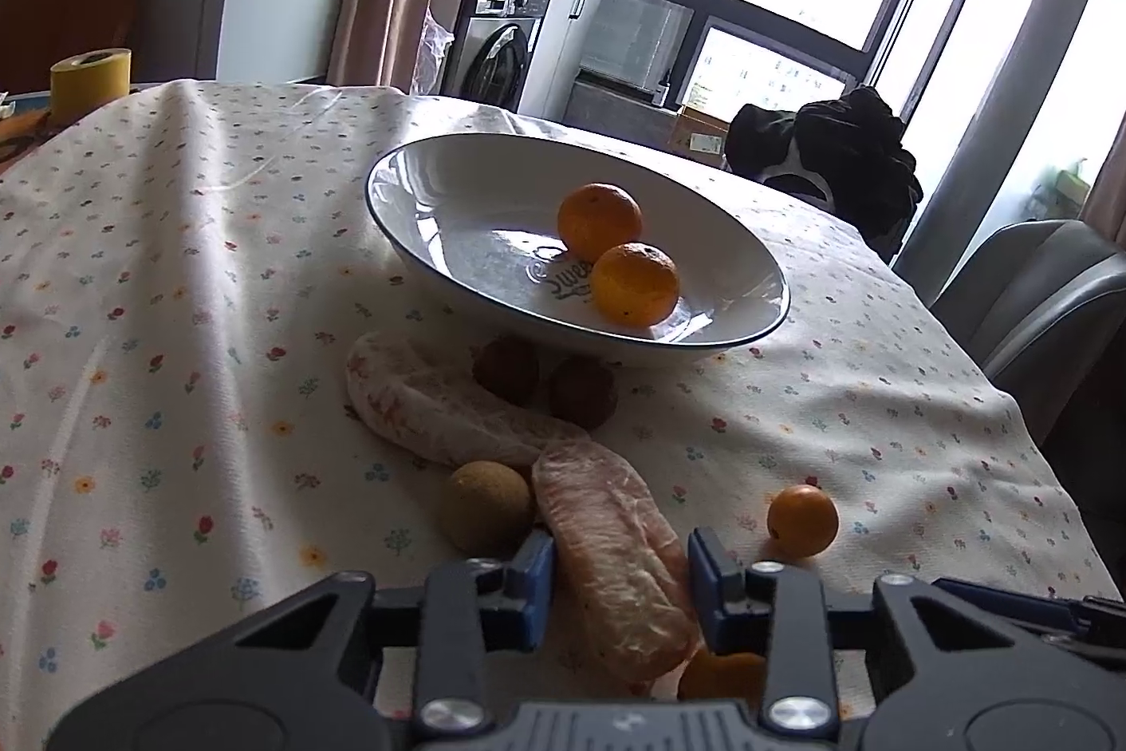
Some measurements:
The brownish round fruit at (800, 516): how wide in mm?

24 mm

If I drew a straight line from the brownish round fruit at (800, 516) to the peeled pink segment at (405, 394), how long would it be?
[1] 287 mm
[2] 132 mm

2

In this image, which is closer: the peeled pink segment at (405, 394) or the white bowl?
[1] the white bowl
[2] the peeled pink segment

2

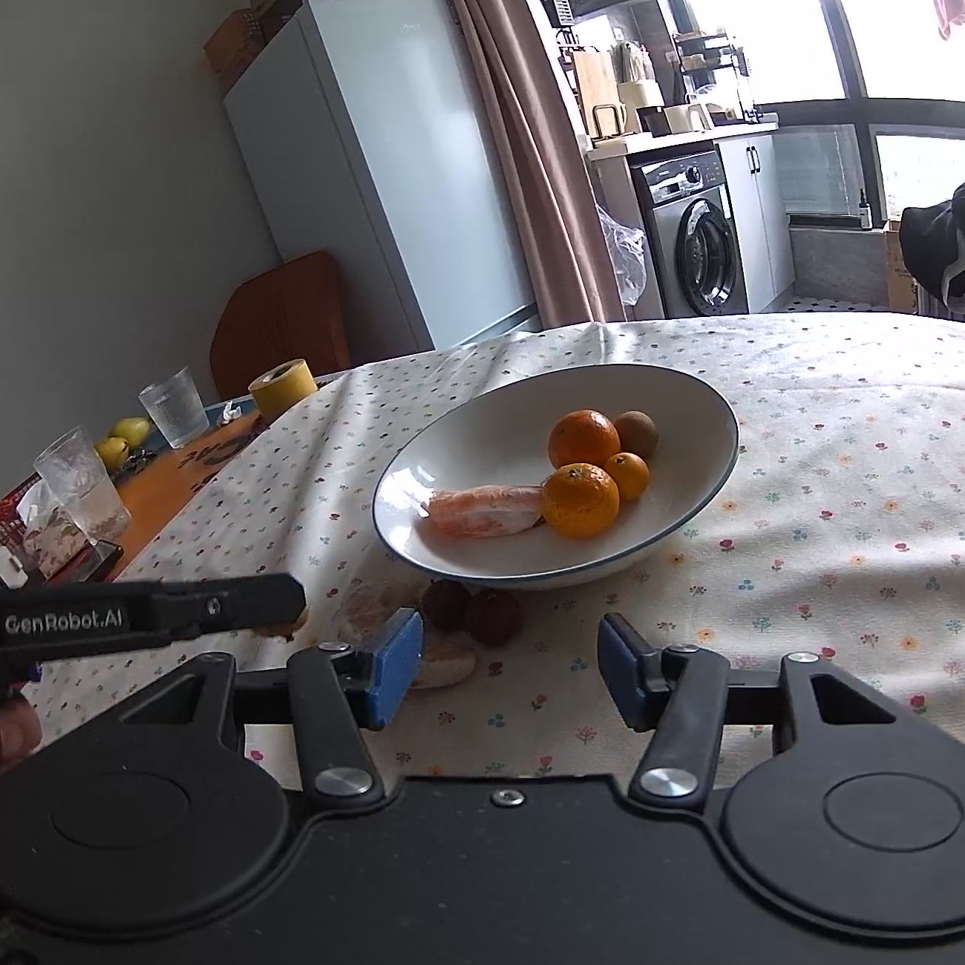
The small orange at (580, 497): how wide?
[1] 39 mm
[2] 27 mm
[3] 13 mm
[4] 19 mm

1

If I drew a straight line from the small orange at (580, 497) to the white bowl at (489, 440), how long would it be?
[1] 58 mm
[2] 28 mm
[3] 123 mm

3

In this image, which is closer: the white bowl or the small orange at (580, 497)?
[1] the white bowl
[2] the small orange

2

